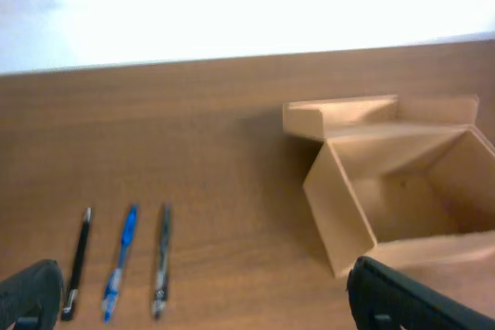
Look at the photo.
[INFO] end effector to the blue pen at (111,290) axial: 17.5 cm
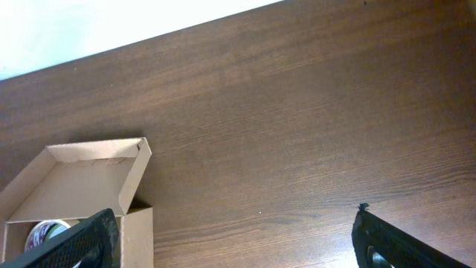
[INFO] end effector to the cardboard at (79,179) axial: 27.5 cm
